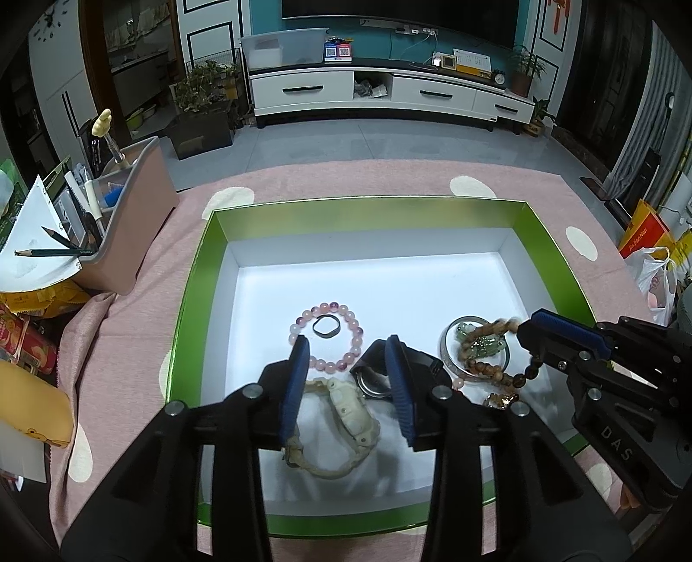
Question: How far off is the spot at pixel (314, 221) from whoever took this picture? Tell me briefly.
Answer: The spot at pixel (314, 221) appears at a camera distance of 8.0 in.

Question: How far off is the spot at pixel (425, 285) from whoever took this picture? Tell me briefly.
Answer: The spot at pixel (425, 285) appears at a camera distance of 9.1 in.

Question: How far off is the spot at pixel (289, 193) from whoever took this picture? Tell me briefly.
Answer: The spot at pixel (289, 193) appears at a camera distance of 12.0 in.

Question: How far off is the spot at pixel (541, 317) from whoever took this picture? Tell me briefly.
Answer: The spot at pixel (541, 317) appears at a camera distance of 4.9 in.

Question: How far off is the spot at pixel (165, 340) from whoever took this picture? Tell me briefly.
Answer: The spot at pixel (165, 340) appears at a camera distance of 7.6 in.

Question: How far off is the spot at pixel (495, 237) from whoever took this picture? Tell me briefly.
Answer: The spot at pixel (495, 237) appears at a camera distance of 9.3 in.

